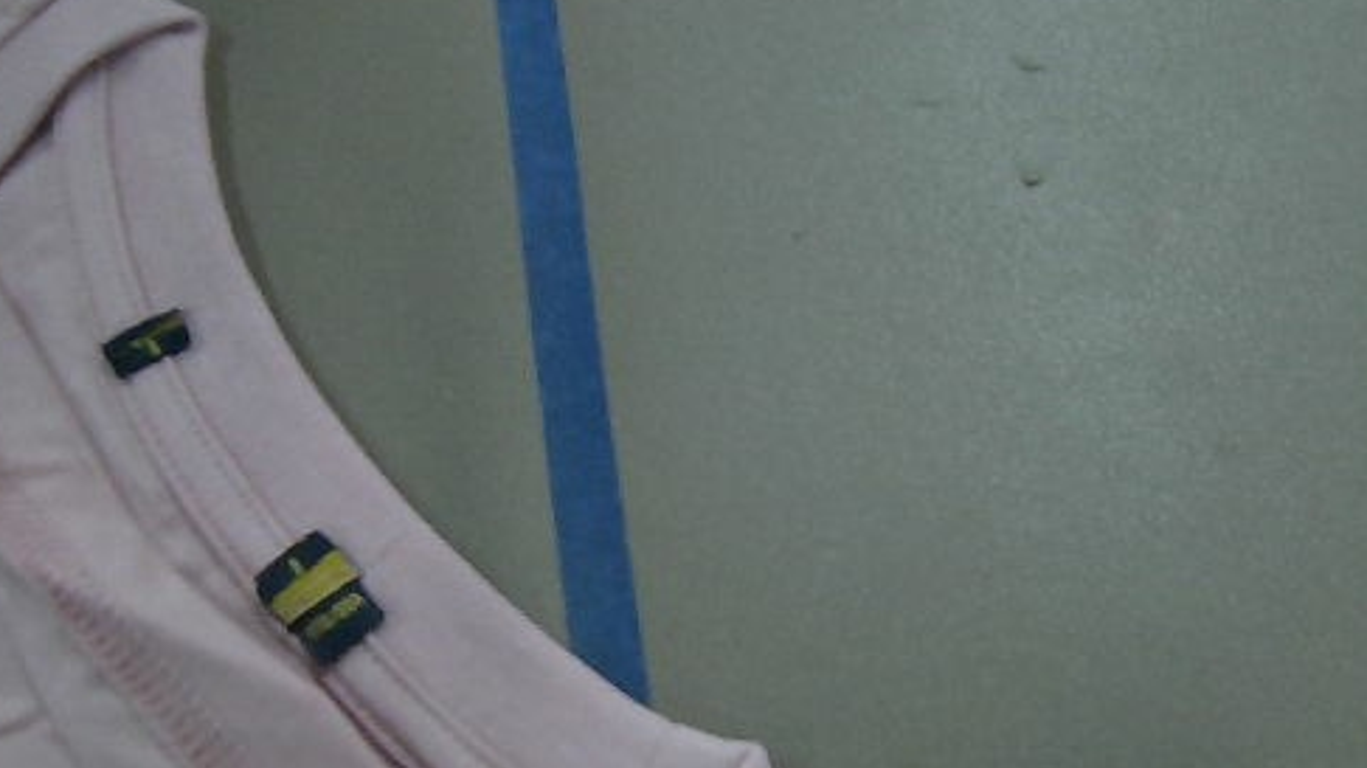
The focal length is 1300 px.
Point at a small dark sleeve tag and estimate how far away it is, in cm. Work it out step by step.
Pixel: (313, 594)
Opposite edges: (286, 626), (355, 569)
Size in pixels = √((355 − 286)² + (626 − 569)²) = 89 px
True size ≈ 1.2 cm
Depth = focal length × true size / size in pixels = 1300 × 1.2 / 89 = 17.5 cm
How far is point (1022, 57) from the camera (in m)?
0.210
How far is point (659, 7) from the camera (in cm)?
21.7
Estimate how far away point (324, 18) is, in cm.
21.9
